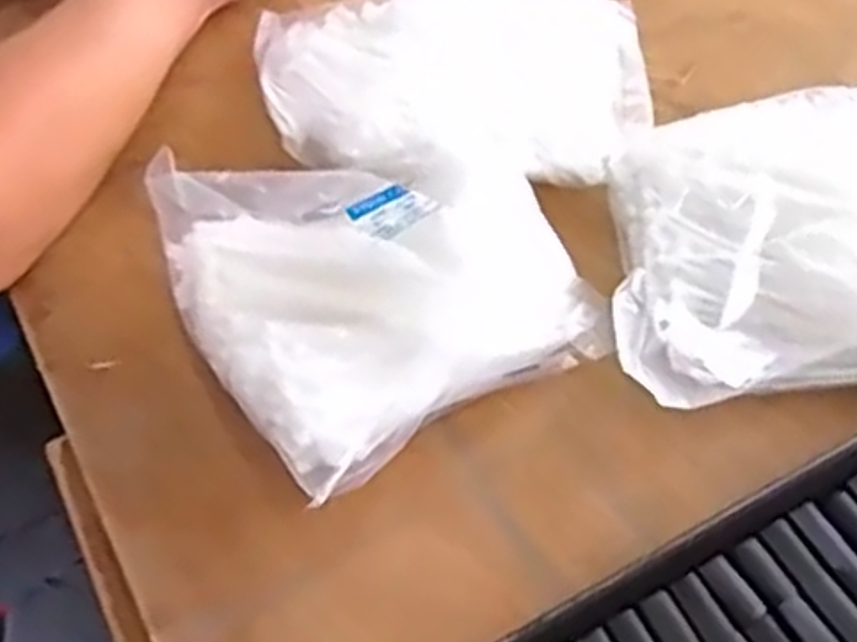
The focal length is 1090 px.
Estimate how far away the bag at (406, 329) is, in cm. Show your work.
Edges: (162, 151), (346, 492)
Physical size ≈ 19.6 cm
Size in pixels = √((346 - 162)² + (492 - 151)²) = 387 px
Depth = focal length × physical size / size in pixels = 1090 × 19.6 / 387 = 55.2 cm
